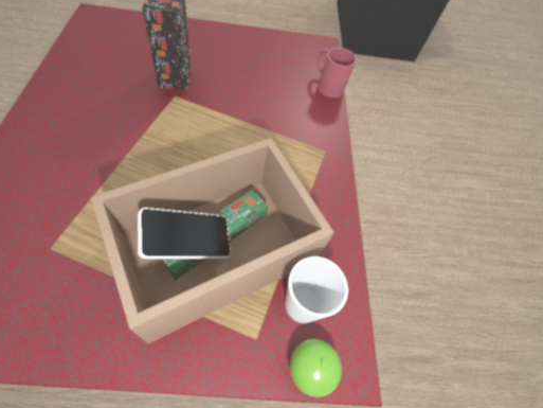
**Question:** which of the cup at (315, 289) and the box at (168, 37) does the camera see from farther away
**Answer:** the box

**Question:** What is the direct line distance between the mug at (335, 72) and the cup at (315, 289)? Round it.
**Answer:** about 50 cm

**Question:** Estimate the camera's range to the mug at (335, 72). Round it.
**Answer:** about 77 cm

